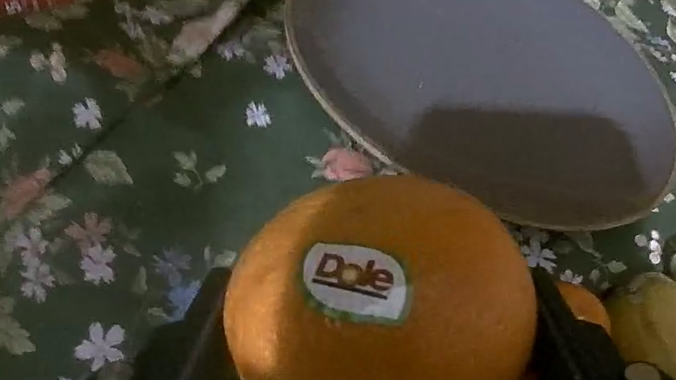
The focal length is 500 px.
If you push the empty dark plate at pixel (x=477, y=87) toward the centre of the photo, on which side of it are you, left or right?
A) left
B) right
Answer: B) right
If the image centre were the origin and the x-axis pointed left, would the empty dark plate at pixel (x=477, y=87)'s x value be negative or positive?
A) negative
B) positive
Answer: A) negative
